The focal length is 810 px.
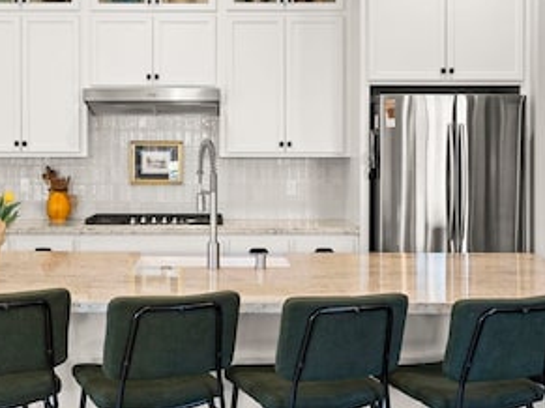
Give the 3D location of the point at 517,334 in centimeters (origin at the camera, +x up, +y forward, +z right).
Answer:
(-37, 241, 70)

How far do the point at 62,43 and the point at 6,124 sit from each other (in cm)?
62

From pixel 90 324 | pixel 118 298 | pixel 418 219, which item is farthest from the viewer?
pixel 418 219

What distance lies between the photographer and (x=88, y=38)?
16.2 feet

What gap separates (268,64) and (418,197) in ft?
4.13

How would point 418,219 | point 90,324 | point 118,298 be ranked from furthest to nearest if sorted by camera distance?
1. point 418,219
2. point 90,324
3. point 118,298

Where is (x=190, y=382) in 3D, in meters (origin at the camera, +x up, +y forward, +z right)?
(-0.52, 2.38, -0.24)

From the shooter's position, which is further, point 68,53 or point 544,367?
point 68,53

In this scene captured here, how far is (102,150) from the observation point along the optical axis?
211 inches

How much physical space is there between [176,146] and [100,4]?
1063 mm

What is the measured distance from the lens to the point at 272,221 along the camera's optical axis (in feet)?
17.4

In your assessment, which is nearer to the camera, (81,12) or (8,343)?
(8,343)

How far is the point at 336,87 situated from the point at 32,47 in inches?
75.6

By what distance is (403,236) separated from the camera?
4.64 m

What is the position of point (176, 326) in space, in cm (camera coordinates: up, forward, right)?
(-34, 227, -27)

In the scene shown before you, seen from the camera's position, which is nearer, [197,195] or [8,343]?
[8,343]

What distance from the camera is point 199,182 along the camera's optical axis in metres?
5.01

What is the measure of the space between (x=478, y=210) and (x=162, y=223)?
187cm

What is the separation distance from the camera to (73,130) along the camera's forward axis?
4982 millimetres

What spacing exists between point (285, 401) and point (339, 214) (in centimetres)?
318

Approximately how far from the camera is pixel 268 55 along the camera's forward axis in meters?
5.04

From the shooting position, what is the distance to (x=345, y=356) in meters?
2.34

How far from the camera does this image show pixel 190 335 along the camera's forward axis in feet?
7.54
